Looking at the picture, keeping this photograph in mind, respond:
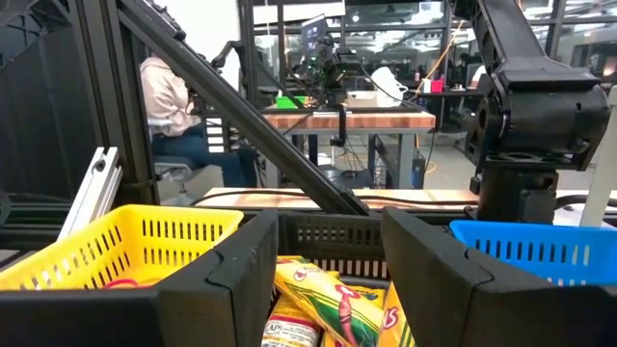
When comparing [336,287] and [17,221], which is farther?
[17,221]

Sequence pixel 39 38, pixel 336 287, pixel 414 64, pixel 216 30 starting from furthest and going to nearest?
pixel 414 64, pixel 216 30, pixel 39 38, pixel 336 287

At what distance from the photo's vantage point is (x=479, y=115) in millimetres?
270

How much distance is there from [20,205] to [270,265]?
43.9cm

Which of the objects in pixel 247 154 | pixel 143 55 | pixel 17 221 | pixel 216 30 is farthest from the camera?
pixel 216 30

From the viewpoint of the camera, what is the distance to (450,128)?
11.911 ft

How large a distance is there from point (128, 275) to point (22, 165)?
2.495 meters

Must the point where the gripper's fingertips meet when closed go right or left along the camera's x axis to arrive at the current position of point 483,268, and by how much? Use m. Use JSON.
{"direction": "right", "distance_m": 0.026}

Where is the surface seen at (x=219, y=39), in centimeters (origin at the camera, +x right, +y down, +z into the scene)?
(-97.3, -145.9, 345.5)

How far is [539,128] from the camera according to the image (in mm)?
237

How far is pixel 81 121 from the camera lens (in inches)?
96.17

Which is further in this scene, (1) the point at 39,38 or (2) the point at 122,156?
(1) the point at 39,38

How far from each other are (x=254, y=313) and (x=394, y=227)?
47 millimetres

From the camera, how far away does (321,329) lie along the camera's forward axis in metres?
0.183

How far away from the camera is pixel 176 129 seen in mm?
1624

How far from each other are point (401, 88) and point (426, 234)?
5.357 ft

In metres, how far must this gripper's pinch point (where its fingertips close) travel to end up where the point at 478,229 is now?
0.164

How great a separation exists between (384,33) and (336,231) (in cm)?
420.7

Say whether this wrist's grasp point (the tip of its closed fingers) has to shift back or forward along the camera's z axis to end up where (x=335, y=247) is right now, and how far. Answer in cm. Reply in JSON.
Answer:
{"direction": "forward", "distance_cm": 14.7}

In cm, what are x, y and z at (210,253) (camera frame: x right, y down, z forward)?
(-2.2, 1.9, 7.2)

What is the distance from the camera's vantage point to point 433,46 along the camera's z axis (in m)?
3.803

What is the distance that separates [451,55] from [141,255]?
401.6 centimetres

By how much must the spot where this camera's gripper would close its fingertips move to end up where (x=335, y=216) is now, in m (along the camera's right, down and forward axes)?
(0.012, 0.018, 0.143)

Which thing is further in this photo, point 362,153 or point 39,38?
point 362,153

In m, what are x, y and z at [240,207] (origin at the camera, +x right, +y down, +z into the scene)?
(-0.076, 0.042, 0.357)

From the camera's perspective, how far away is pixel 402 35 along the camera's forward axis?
3.885m

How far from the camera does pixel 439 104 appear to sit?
3533 millimetres
